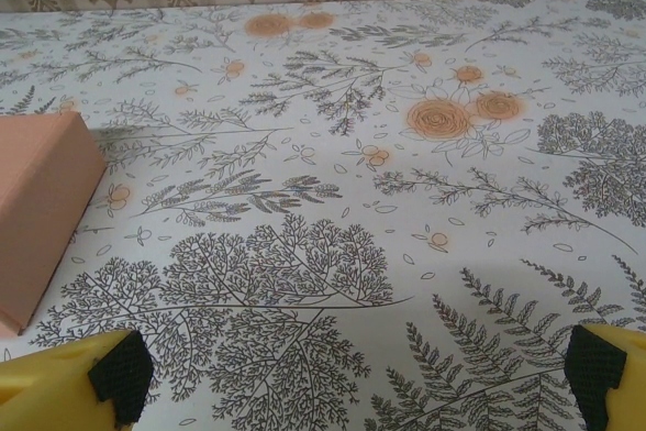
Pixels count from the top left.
Compute the distance along the gripper's forward axis from the finger tips to the box located at (x=52, y=164). Tell me briefly.
It's 0.12 m.
side-to-side offset of the box located at (x=52, y=164) from fingertips
Tell me briefly.
For the box located at (x=52, y=164): 0.15 m left.
